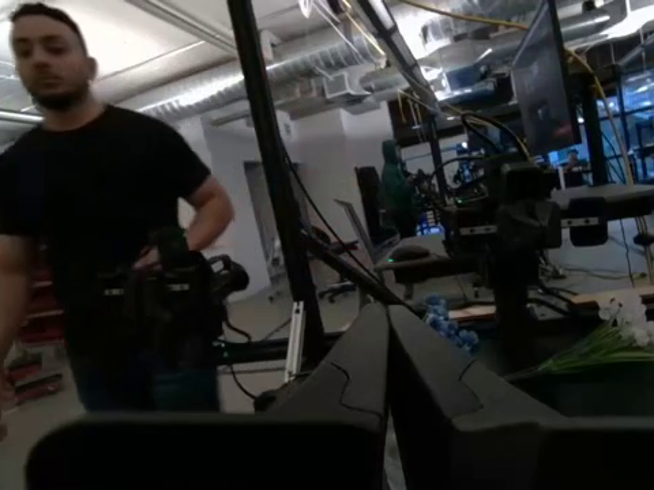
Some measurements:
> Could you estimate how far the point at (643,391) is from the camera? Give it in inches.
18.2 inches
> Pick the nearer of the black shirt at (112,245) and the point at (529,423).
The point at (529,423)
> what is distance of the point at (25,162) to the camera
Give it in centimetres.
103.5 centimetres
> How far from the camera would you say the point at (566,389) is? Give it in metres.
0.503 metres
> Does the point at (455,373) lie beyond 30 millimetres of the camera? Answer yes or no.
Yes
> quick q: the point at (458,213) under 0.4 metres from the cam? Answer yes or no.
No
